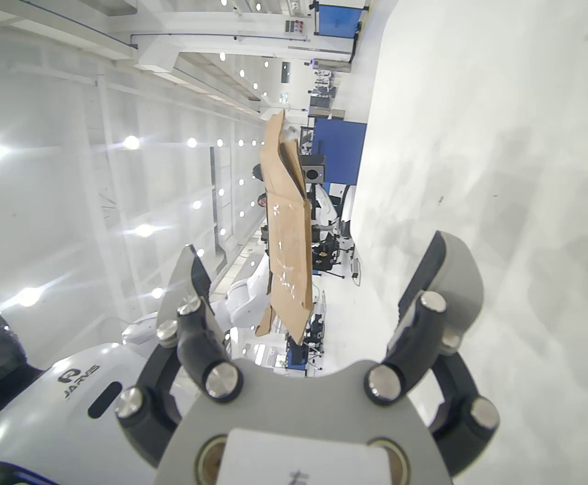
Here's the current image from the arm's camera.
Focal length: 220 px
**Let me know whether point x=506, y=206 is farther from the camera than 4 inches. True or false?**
true

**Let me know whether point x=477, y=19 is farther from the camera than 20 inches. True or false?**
false

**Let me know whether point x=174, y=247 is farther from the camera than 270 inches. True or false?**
false

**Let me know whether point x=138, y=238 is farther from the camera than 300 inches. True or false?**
false

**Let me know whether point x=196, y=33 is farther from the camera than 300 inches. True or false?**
false

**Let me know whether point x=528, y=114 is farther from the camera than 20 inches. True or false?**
false

